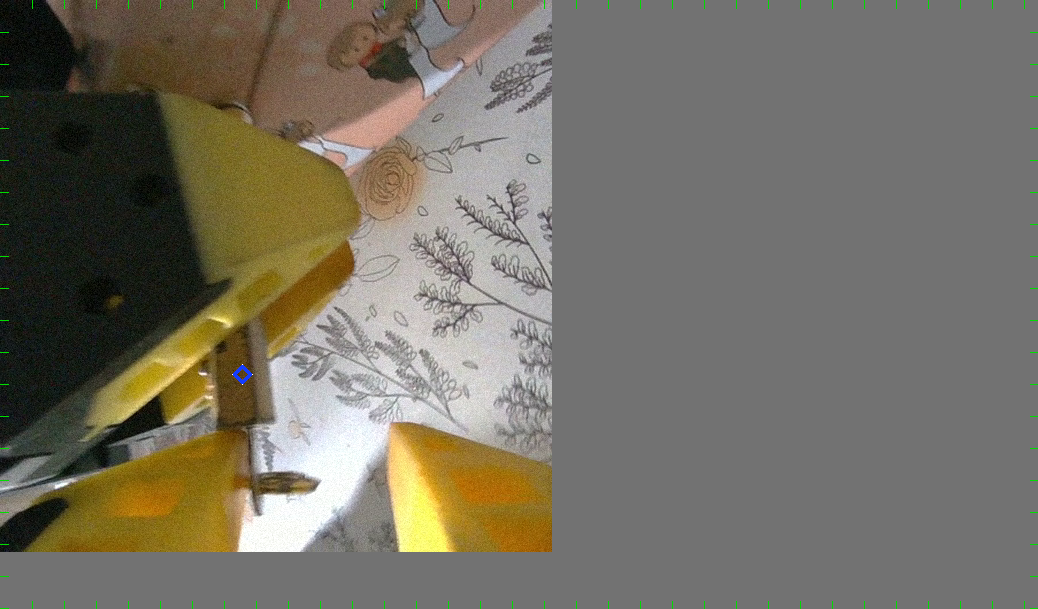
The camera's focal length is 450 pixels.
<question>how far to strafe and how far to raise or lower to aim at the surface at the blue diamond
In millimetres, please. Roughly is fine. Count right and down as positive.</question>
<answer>-14, -20</answer>
